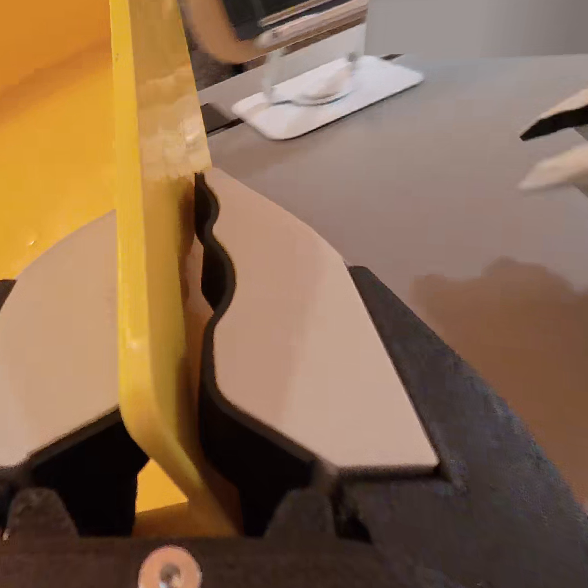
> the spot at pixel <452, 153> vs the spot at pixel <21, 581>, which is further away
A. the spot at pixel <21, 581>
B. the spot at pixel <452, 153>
B. the spot at pixel <452, 153>
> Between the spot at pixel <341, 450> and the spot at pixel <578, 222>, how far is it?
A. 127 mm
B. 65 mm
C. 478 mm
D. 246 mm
C. 478 mm
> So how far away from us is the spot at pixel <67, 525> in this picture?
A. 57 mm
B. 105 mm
A. 57 mm
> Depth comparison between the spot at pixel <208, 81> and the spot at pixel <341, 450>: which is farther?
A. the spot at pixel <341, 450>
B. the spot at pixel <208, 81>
B. the spot at pixel <208, 81>
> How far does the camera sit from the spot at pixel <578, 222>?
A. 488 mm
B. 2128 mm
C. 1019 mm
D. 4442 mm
A. 488 mm
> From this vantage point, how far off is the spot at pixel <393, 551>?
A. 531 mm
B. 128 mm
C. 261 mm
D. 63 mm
D. 63 mm
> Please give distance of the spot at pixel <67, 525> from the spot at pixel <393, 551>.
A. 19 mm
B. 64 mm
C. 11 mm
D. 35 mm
D. 35 mm
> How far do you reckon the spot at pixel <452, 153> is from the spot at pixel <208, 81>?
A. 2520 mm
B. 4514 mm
A. 2520 mm
